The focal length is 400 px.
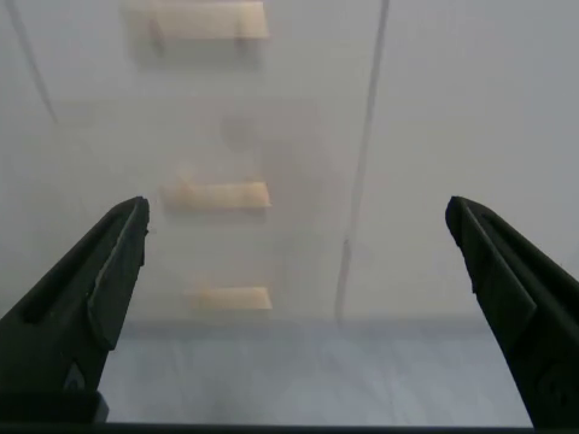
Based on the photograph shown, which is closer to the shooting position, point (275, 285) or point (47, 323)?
point (47, 323)

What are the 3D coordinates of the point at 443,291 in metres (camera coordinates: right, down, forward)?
(0.296, 0.143, 0.774)

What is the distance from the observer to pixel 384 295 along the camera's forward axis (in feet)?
2.550

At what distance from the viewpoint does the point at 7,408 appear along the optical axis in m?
0.066

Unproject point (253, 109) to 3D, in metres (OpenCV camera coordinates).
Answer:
(-0.047, -0.141, 0.509)

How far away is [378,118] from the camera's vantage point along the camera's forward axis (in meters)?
0.528

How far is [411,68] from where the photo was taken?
486 millimetres

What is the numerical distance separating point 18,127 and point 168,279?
1.123ft

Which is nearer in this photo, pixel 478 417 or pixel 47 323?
pixel 47 323

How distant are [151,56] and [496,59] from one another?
0.414 m

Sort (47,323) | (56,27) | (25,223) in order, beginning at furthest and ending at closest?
(25,223)
(56,27)
(47,323)

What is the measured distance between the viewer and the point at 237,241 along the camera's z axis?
26.01 inches

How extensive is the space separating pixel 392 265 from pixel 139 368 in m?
0.542

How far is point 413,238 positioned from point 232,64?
41.1 centimetres

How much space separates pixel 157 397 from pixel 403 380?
0.481m

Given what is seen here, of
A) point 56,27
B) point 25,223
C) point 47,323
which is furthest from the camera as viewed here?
point 25,223

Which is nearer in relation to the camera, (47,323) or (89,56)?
(47,323)

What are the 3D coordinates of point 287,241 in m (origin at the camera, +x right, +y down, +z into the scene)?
(-0.004, 0.041, 0.668)

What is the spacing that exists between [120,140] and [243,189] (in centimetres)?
18.5

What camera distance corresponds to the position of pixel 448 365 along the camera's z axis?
811 mm

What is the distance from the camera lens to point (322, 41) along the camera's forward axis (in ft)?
1.507

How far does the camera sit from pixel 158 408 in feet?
2.394

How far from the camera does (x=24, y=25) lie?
425 mm
